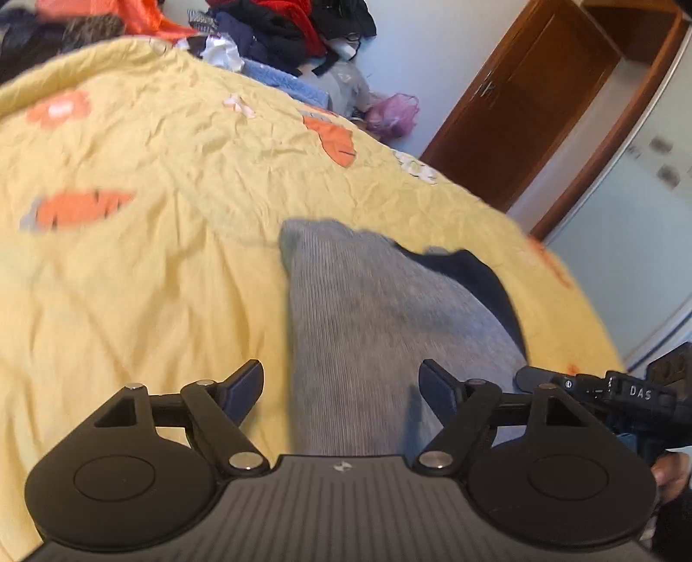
the spot at pixel (355, 15) z-depth - 143.9 centimetres
3D dist the wooden door @ (519, 103) to the yellow bed sheet @ (151, 259) - 254.2 centimetres
the spot at pixel (95, 211) camera range - 18.4 centimetres
Distance (the spot at pixel (236, 172), the spot at pixel (310, 515)) - 31.5 centimetres
the wooden door @ (519, 103) z distance from camera - 182.1 centimetres
the spot at pixel (185, 400) depth estimate - 8.4 centimetres
